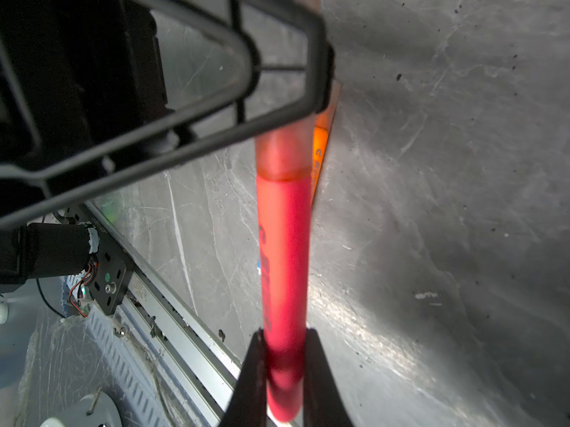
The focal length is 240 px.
**Please report how much more distance separates the camera from pixel 84,232 than from pixel 402,378.**
About 16.4 centimeters.

**Please report the distance between the lens and the pen at 282,251.**
About 7.1 centimeters.

**Estimate the real-world distance between the pen at 282,251 and pixel 342,262.**
About 11.4 centimeters.

**What's the distance to pixel 342,262 from the camera position?**
About 17.4 centimeters.

**What's the depth to pixel 486,255?**
About 13.6 centimeters.

**Say the depth of pixel 527,92.**
About 13.2 centimeters.

**As seen in the photo, which lies farther from the camera: pixel 110,385 or pixel 511,26?**
Pixel 110,385.

**Pixel 84,232 from pixel 402,378, distance?**
About 38.2 centimeters.

